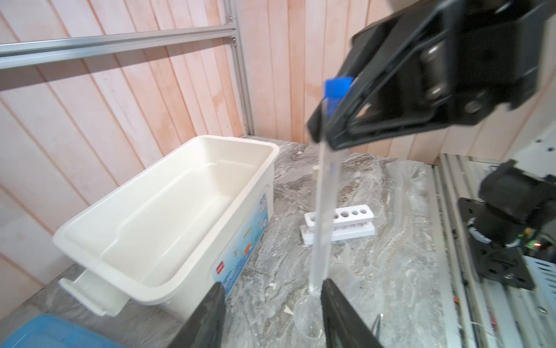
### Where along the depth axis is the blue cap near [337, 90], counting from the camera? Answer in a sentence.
The depth of the blue cap near [337, 90] is 0.117 meters.

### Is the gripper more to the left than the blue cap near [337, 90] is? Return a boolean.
True

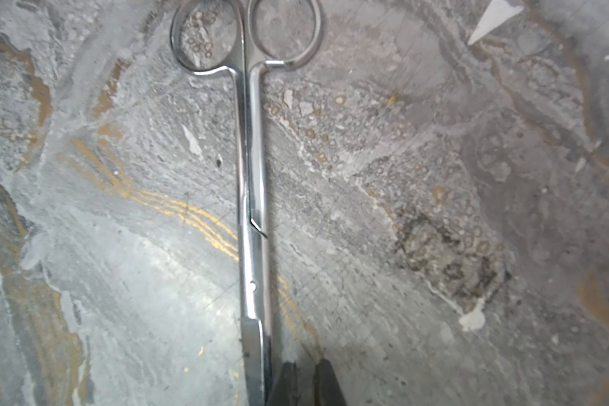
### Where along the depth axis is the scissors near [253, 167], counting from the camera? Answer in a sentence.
The depth of the scissors near [253, 167] is 0.105 meters.

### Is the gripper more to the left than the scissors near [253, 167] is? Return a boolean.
False

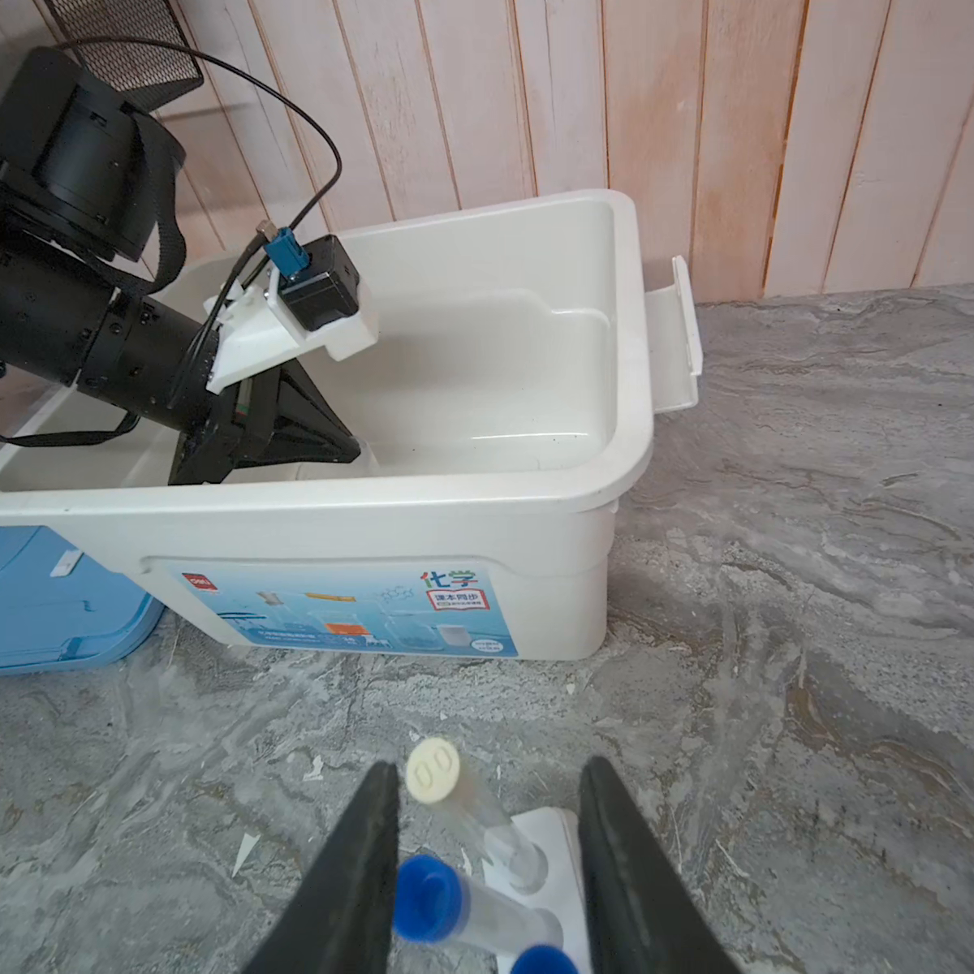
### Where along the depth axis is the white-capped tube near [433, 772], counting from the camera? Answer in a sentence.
The depth of the white-capped tube near [433, 772] is 0.140 meters.

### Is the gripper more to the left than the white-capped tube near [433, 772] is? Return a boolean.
False

